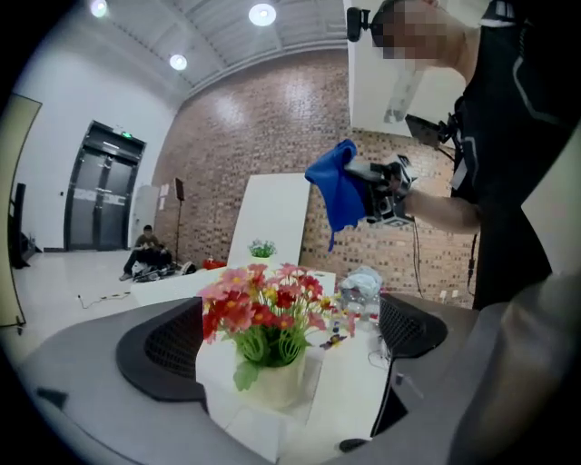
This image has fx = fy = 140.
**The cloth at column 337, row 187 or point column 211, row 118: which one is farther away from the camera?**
When the cloth at column 337, row 187 and point column 211, row 118 are compared by camera distance, the farther is point column 211, row 118.

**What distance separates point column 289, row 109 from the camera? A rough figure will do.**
From the lens, point column 289, row 109 is about 1.8 m away.

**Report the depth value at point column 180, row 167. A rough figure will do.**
Point column 180, row 167 lies at roughly 2.4 m from the camera.

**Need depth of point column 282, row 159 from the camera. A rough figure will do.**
The camera's distance to point column 282, row 159 comes out to 1.8 m.

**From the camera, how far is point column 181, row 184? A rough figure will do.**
From the lens, point column 181, row 184 is about 2.1 m away.

